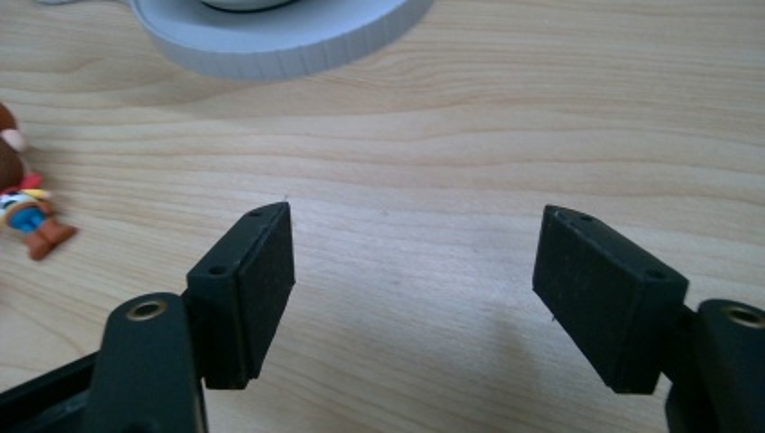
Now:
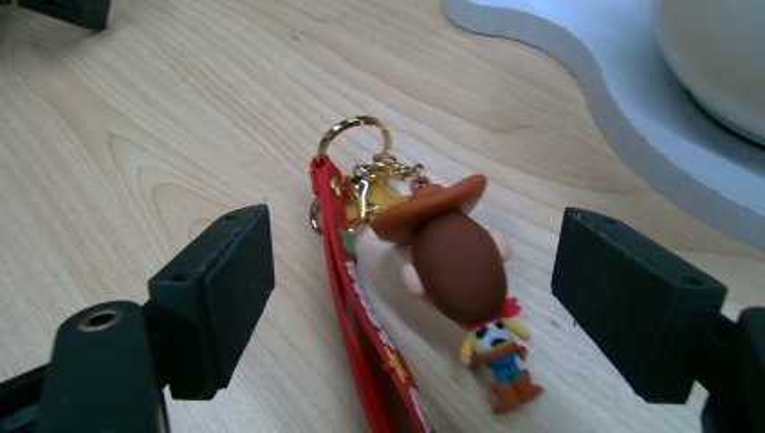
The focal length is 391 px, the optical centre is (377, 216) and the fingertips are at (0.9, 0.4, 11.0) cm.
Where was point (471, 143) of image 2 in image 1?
[44, 87]
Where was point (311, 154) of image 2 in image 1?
out of view
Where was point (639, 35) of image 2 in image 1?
out of view
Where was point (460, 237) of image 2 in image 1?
out of view
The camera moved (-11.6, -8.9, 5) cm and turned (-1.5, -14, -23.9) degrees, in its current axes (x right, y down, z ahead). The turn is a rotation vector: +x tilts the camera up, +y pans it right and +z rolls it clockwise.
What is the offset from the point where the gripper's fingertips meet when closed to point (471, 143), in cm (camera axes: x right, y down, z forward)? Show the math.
Match in image 1: (44, 87)
Lens distortion: small
With the camera's turn undone = (44, 87) rotated by (1.5, 14, 23.9) degrees = (246, 3)
Parallax in x = 246 - 471 = -225 px
Pixels from centre = 246 - 377 = -131 px
Depth = (focal length * move right - pixels from centre * move ahead) / parallax = (391 * (-11.6) - (-131) * 5) / (-225) = (-4535.6 - (-655)) / (-225) = -3880.6 / (-225) = 17.2 cm
Right of the camera = (x - centre x) * depth / focal length = (471 - 377) * 17.2 / 391 = 4.1 cm
Down from the camera = (y - centre y) * depth / focal length = (143 - 216) * 17.2 / 391 = -3.2 cm
Offset = (right, down, depth) - fingertips = (4.1, -3.2, 17.2) - (0.9, 0.4, 11.0) = (3.2, -3.6, 6.2) cm
Between the fingers? no
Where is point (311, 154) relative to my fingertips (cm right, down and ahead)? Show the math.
Match in image 1: out of view, so can't triangulate
Estimated depth ~ 17.3 cm
Right of the camera = (x - centre x) * depth / focal length = (311 - 377) * 17.3 / 391 = -2.9 cm
Down from the camera = (y - centre y) * depth / focal length = (154 - 216) * 17.3 / 391 = -2.7 cm
Offset = (right, down, depth) - fingertips = (-2.9, -2.7, 17.3) - (0.9, 0.4, 11.0) = (-3.8, -3.1, 6.3) cm
Between the fingers? no
